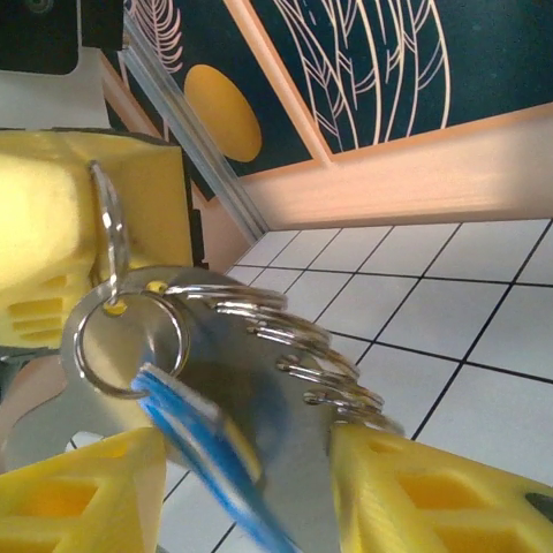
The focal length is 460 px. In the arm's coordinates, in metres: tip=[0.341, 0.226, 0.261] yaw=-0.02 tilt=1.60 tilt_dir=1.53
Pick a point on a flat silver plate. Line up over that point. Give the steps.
Flat silver plate: at (266, 398)
Where the gripper would land: (247, 449)
Offset right in the image ≈ 0.012 m
Offset up in the image ≈ -0.004 m
Image right, in the arm's axes = (cos(yaw), sin(yaw)) = (cos(-0.02), sin(-0.02)) = (1.000, -0.020)
Image up, in the arm's axes = (-sin(yaw), cos(yaw)) = (0.020, 1.000)
Move = offset right × image right + offset up × image up = 0.012 × (1.000, -0.020) + (-0.004) × (0.020, 1.000) = (0.012, -0.004) m
Goal = tip + move = (0.341, 0.226) + (0.012, -0.004) = (0.353, 0.222) m
Distance to move = √(0.012² + (-0.004)²) = 0.013 m
Lined up before the move (within 0.02 m)? 0.013 < 0.02, so yes
